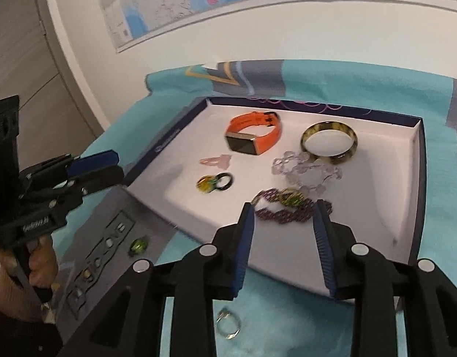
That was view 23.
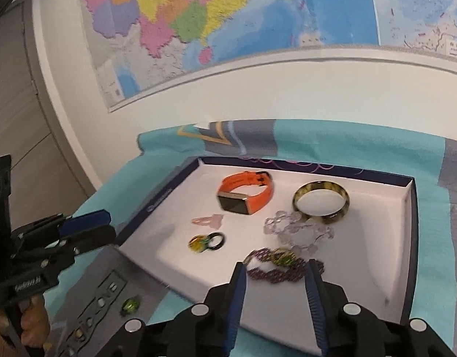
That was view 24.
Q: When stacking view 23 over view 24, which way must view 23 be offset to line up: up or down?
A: down
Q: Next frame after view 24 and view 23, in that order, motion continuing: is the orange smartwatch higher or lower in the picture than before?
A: higher
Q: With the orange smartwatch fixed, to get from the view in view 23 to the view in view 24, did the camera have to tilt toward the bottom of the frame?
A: no
